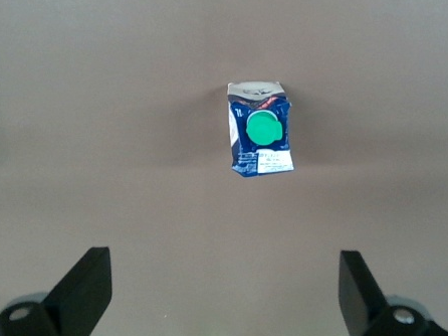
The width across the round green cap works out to 3cm.
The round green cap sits 38cm from the camera.
